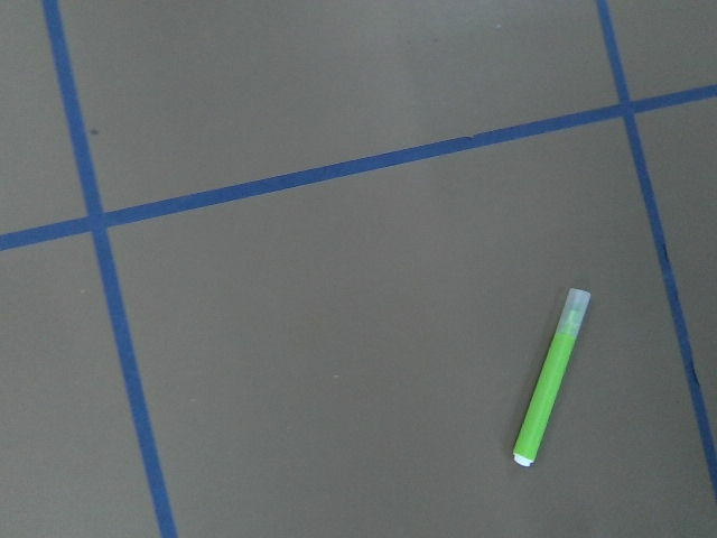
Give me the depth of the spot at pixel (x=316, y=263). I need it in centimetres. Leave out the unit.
36.9
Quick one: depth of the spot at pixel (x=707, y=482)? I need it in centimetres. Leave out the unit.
41.2
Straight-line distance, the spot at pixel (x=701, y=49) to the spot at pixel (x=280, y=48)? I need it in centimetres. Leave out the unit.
34.7
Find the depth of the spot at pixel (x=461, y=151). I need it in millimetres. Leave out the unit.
390
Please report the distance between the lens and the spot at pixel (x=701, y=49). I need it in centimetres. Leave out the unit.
42.9
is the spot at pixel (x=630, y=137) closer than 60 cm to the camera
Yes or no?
yes
